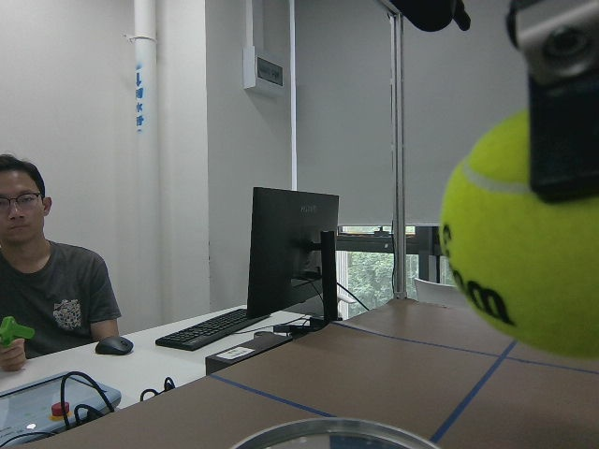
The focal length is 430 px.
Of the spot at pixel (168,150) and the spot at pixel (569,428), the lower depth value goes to the spot at pixel (569,428).
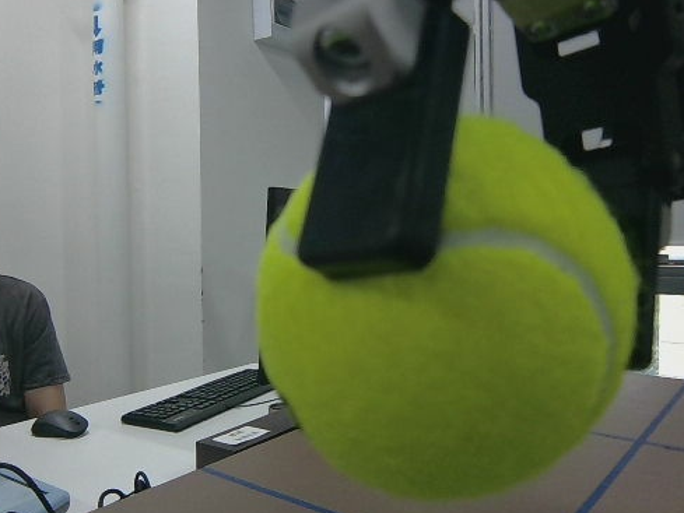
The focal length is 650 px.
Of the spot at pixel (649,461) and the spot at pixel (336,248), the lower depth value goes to the spot at pixel (336,248).
